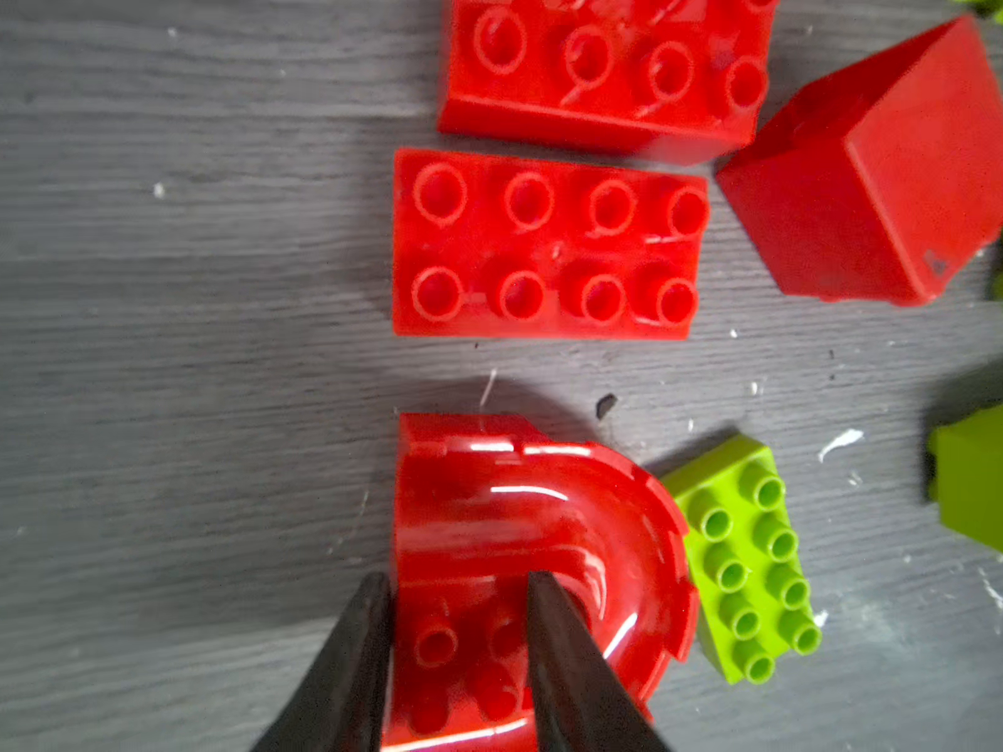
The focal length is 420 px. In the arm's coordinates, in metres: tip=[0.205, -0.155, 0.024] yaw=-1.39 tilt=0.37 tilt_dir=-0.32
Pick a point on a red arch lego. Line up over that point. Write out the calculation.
Red arch lego: pixel (528, 514)
Going straight down, the gripper lands at: (451, 601)
Offset right in the image ≈ 0.018 m
Offset up in the image ≈ 0.018 m
Image right, in the arm's axes = (cos(yaw), sin(yaw)) = (cos(-1.39), sin(-1.39)) = (0.180, -0.984)
Image up, in the arm's axes = (-sin(yaw), cos(yaw)) = (0.984, 0.180)
Move = offset right × image right + offset up × image up = 0.018 × (0.180, -0.984) + 0.018 × (0.984, 0.180) = (0.021, -0.014) m
Target = tip + move = (0.205, -0.155) + (0.021, -0.014) = (0.226, -0.169) m
Distance to move = √(0.021² + (-0.014)²) = 0.025 m
Lined up before the move (within 0.02 m)? 0.025 ≥ 0.02, so no
